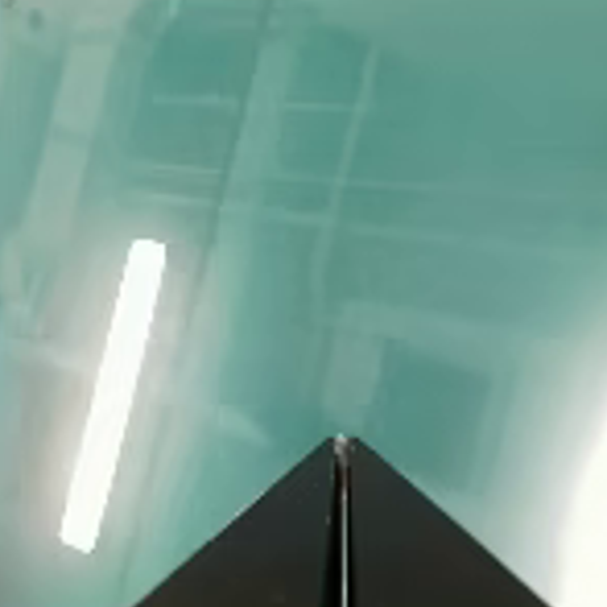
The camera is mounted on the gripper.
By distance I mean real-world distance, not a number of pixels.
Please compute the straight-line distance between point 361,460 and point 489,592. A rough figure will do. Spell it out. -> Five centimetres.
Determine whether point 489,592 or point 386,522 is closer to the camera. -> Point 489,592.
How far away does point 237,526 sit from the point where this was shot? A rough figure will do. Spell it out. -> Thirteen centimetres.
